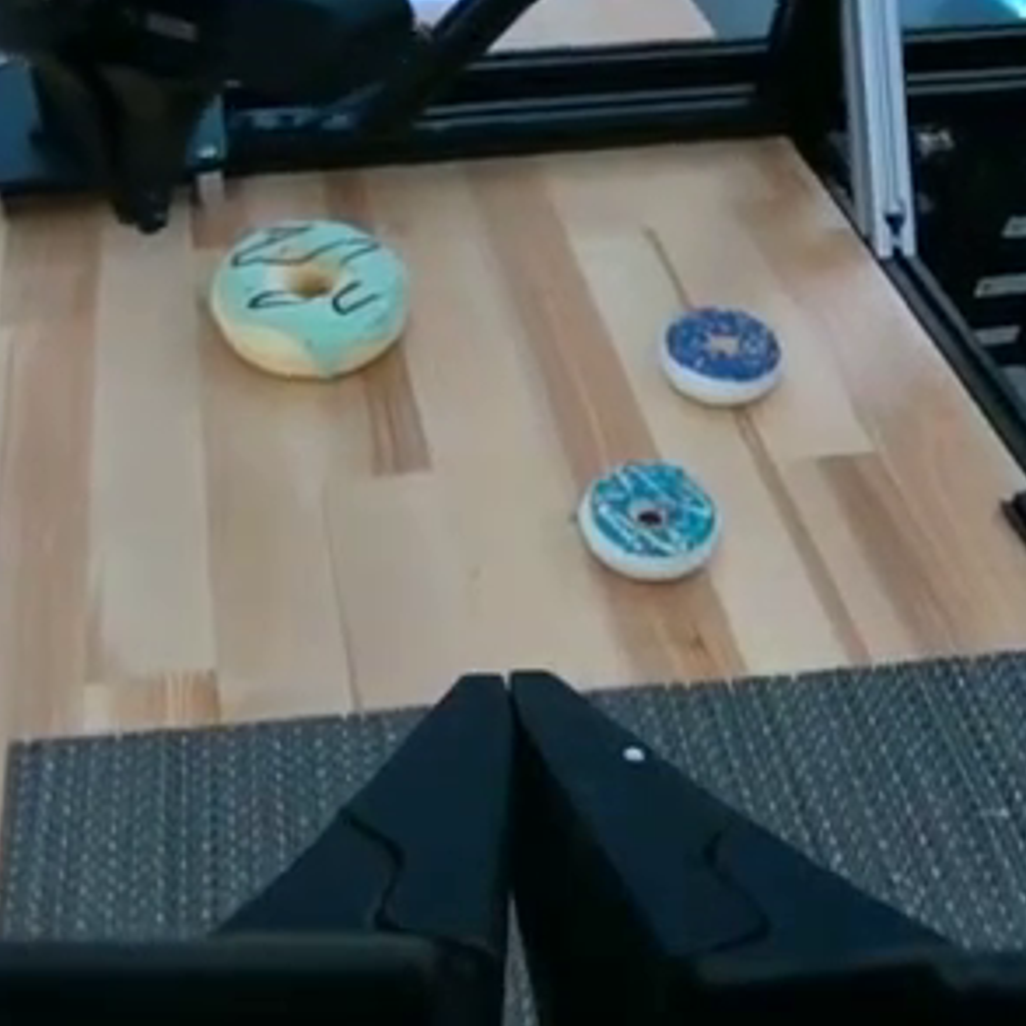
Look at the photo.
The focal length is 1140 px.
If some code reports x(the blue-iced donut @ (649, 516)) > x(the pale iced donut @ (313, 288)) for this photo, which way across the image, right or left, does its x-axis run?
right
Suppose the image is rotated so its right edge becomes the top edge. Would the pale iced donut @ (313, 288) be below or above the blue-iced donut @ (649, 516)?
below
